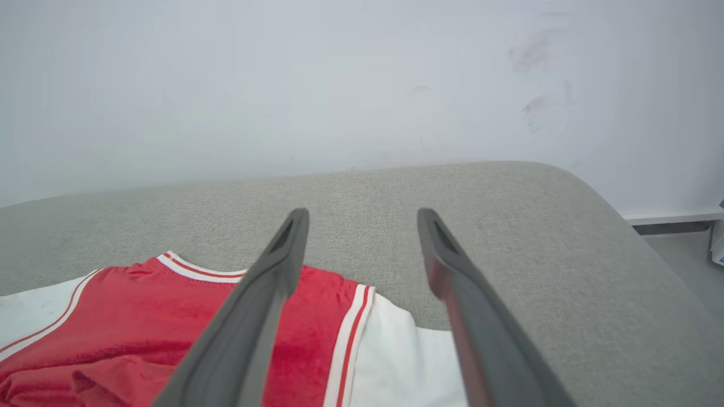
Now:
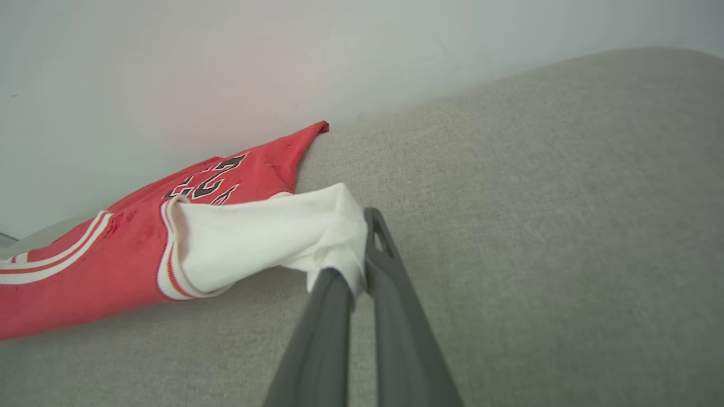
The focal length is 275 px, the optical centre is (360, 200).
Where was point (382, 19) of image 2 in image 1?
[383, 110]
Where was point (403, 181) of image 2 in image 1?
[378, 207]
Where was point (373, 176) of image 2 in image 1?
[360, 201]
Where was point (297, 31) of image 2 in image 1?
[325, 103]
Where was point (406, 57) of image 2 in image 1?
[394, 137]
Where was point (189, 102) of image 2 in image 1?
[230, 129]
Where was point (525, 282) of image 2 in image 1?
hidden
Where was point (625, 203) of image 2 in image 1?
[494, 235]
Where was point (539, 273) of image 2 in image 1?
hidden
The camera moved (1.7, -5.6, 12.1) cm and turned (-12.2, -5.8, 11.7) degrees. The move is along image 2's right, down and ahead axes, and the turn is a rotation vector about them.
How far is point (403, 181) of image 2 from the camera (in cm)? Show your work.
Same point in image 1: (378, 207)
Lens distortion: small
Without the rotation = (378, 207) rotated by (12.2, 5.8, -11.7) degrees = (402, 141)
Parallax in y = 141 - 181 = -40 px
Pixels from centre = 141 - 200 = -59 px
Depth = (focal length × move down - pixels from centre × move ahead) / parallax = (275 × (-5.6) - (-59) × 12.1) / (-40) = (-1540 - (-713.9)) / (-40) = -826.1 / (-40) = 20.7 cm
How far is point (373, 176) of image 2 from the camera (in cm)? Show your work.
Same point in image 1: (360, 201)
Lens distortion: small
Without the rotation = (360, 201) rotated by (12.2, 5.8, -11.7) degrees = (382, 139)
Parallax in y = 139 - 176 = -37 px
Pixels from centre = 139 - 200 = -61 px
Depth = (focal length × move down - pixels from centre × move ahead) / parallax = (275 × (-5.6) - (-61) × 12.1) / (-37) = (-1540 - (-738.1)) / (-37) = -801.9 / (-37) = 21.7 cm
